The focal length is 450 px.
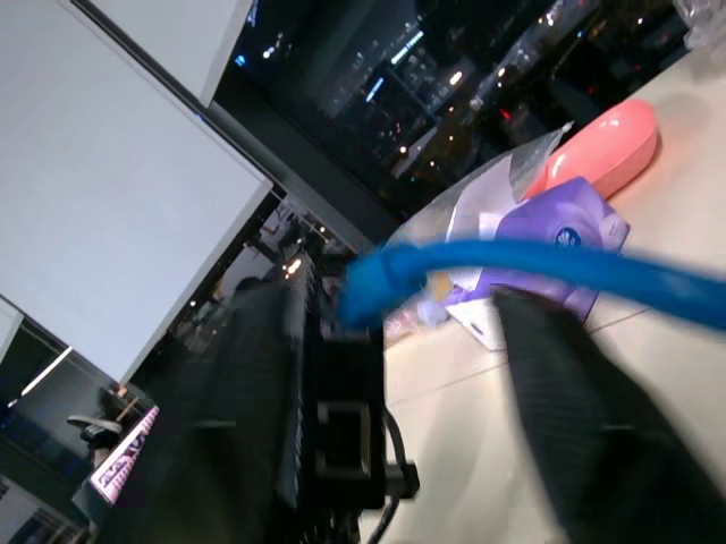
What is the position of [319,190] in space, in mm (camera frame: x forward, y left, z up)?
(1038, 87, 187)

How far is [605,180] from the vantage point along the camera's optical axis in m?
0.42

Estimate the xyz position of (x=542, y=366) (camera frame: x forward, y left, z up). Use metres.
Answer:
(0.077, -0.032, -0.016)

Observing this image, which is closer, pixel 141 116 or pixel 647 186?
pixel 647 186

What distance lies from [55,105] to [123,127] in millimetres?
160

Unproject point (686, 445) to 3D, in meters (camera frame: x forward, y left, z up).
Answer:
(0.064, -0.048, -0.025)

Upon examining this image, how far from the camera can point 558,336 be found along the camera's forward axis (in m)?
0.07

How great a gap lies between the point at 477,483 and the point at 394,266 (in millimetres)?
269

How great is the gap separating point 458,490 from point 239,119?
2.863 feet

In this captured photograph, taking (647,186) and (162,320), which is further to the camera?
(162,320)

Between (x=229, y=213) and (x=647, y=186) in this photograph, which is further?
(x=229, y=213)

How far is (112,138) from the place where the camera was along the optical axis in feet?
3.33

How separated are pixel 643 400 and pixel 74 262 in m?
1.45

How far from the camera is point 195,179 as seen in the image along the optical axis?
3.397 feet

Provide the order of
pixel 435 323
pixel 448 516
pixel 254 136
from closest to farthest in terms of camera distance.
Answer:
pixel 448 516, pixel 435 323, pixel 254 136

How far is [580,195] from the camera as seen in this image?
351 mm

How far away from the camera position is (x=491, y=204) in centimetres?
39.3

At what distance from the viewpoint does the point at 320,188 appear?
3.430 feet

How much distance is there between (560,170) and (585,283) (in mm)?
491

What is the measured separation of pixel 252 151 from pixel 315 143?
0.20 meters

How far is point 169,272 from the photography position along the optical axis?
1.21 metres

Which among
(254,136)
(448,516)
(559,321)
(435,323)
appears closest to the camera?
(559,321)

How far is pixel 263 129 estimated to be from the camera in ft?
3.27
